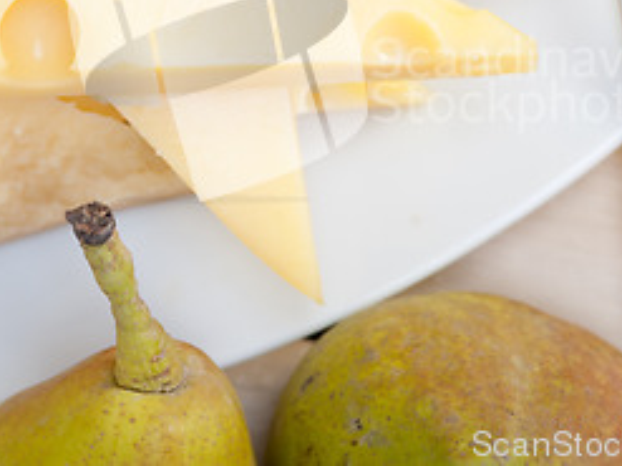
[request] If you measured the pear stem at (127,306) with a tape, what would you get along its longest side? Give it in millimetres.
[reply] About 33 millimetres, I think.
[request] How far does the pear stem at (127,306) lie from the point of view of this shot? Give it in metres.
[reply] Roughly 0.291 metres.
